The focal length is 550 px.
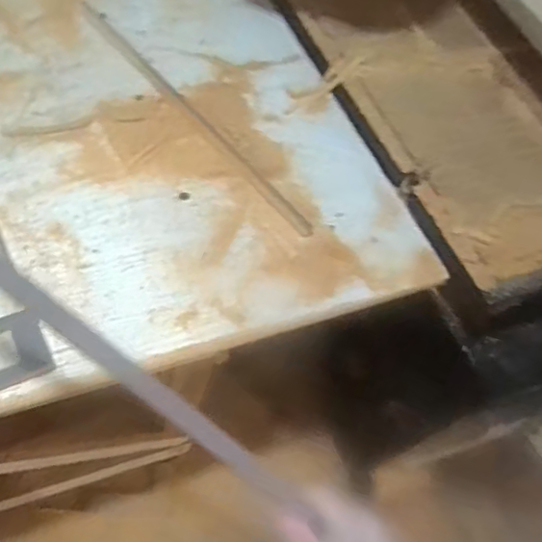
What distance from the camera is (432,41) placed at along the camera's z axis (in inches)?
44.13

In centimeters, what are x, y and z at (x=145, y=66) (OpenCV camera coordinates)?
(-22.9, -35.3, 99.4)

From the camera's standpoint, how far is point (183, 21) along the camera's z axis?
1.084 m

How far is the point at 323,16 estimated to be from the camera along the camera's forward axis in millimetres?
1131

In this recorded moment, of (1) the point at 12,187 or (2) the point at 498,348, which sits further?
(2) the point at 498,348

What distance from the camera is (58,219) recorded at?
789mm

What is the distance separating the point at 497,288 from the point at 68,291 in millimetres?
612

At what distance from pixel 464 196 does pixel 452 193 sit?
1.8 centimetres

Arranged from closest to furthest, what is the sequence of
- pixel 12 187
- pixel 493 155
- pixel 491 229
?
pixel 12 187 < pixel 491 229 < pixel 493 155

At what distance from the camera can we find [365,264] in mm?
851

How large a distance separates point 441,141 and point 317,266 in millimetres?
353

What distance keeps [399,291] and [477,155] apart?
32.3 centimetres

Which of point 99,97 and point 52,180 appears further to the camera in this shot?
point 99,97

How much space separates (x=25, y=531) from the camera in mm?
1232

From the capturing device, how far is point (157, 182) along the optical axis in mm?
864

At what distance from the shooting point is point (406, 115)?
41.12 inches

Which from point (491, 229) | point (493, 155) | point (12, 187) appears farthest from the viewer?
point (493, 155)

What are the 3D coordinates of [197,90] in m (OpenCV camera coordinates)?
(-0.136, -0.307, 0.989)

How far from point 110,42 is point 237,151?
1.084ft

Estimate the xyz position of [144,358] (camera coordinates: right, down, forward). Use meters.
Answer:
(-0.168, 0.117, 0.694)

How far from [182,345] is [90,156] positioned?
356 millimetres

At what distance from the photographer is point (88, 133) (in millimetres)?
887
